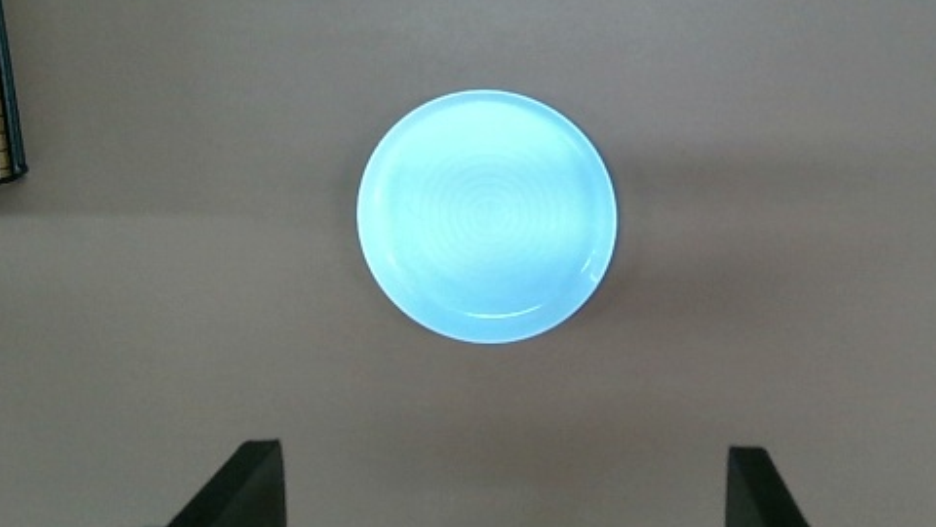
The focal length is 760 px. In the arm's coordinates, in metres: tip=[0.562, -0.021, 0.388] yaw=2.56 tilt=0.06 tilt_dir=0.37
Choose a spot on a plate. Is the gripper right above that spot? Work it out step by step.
Plate: at (486, 196)
Going straight down, the gripper lands at: (561, 184)
Offset right in the image: about -0.054 m
Offset up in the image: about -0.008 m
Image right, in the arm's axes = (cos(yaw), sin(yaw)) = (cos(2.56), sin(2.56)) = (-0.836, 0.549)
Image up, in the arm's axes = (-sin(yaw), cos(yaw)) = (-0.549, -0.836)
Move = offset right * image right + offset up * image up = -0.054 * (-0.836, 0.549) + (-0.008) * (-0.549, -0.836) = (0.050, -0.023) m
New position = tip + move = (0.562, -0.021) + (0.050, -0.023) = (0.612, -0.044) m
Length of the move = sqrt(0.050^2 + (-0.023)^2) = 0.055 m
Lined up (within 0.02 m)? 0.055 >= 0.02, so no
